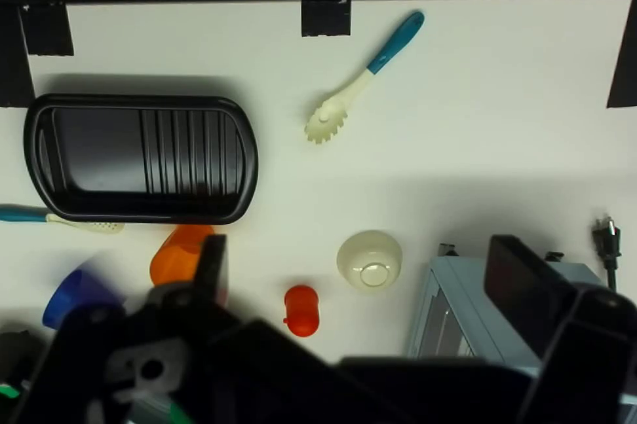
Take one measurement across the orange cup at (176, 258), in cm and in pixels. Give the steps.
Physical size ≈ 7.4 cm
Opposite edges: (165, 283), (193, 225)
Apparent size = √((193 - 165)² + (283 - 225)²) = 64 px
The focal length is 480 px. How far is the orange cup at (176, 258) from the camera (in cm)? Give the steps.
Depth = focal length · physical size / apparent size = 480 · 7.4 / 64 = 55.5 cm
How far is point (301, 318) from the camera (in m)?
0.582
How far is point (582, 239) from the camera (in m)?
0.596
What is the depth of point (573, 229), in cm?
58.9
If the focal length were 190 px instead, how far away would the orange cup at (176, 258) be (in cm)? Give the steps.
Depth = focal length · physical size / apparent size = 190 · 7.4 / 64 = 22.0 cm
